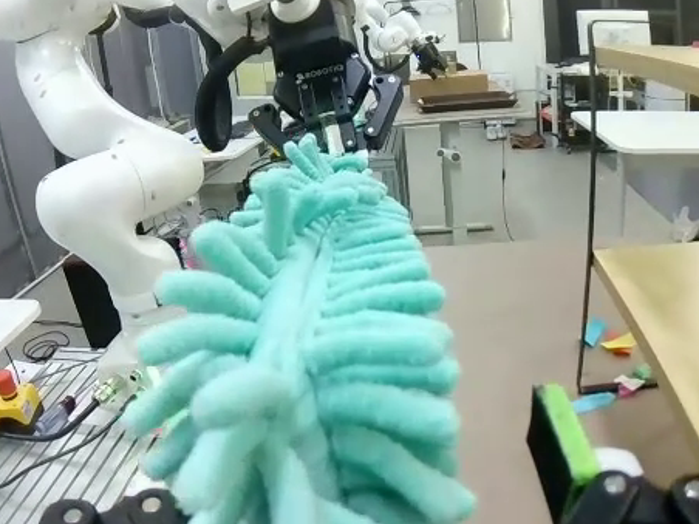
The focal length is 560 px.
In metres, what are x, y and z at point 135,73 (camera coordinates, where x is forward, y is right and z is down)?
(4.349, -1.814, -1.587)

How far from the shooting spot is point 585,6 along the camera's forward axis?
4575mm

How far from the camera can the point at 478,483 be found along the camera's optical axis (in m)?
0.45

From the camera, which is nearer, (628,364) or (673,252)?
(673,252)

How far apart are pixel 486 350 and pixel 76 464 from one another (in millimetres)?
611

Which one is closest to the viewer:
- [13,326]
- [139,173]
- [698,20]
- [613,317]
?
[613,317]

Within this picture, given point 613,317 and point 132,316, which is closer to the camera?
point 613,317

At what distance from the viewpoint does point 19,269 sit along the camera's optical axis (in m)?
3.22

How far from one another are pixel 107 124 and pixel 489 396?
610mm

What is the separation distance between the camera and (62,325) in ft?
8.59

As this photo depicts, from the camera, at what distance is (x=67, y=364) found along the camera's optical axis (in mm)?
973

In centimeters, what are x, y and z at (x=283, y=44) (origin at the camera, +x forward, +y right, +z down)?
(42.3, -5.2, -17.3)

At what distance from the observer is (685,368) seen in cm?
26.7

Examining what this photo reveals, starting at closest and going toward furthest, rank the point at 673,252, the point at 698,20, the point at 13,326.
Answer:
the point at 673,252 < the point at 13,326 < the point at 698,20

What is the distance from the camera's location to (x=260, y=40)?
0.48 meters

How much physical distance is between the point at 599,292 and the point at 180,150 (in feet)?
2.03

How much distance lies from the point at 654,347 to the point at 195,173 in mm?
676

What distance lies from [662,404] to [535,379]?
0.14 meters

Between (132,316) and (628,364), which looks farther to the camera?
(132,316)

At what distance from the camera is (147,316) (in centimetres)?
78.4

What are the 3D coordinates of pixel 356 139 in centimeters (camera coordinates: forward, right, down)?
(44.4, 0.6, -9.8)

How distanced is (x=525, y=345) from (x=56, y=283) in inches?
130.10

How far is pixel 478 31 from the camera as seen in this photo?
4799 millimetres
